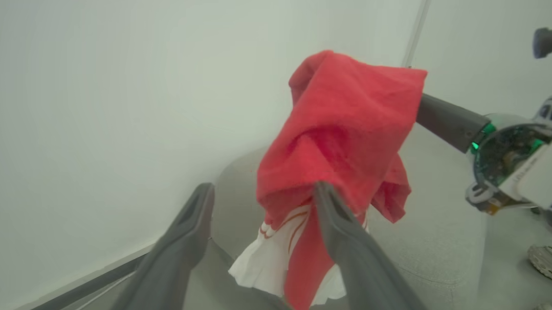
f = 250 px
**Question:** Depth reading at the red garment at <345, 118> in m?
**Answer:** Roughly 0.125 m.

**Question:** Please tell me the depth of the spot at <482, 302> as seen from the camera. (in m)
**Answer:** I'd say 0.717 m.

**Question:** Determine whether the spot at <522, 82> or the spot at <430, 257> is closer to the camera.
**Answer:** The spot at <430, 257> is the nearer one.

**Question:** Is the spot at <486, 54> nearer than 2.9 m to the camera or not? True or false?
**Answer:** True.

